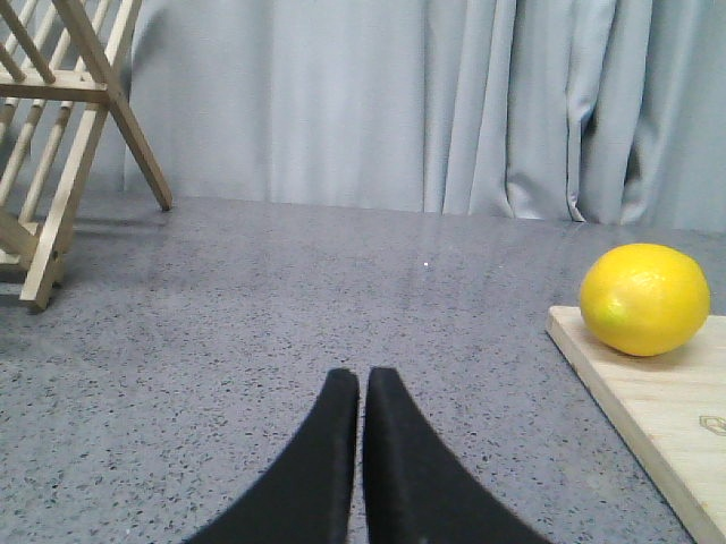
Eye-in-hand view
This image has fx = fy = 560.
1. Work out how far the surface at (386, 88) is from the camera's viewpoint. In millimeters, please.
666mm
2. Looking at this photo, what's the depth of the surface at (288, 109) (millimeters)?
680mm
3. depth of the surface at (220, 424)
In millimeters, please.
278mm
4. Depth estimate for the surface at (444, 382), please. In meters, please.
0.328m
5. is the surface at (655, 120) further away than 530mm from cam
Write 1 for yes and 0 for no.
1
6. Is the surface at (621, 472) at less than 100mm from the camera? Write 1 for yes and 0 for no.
0
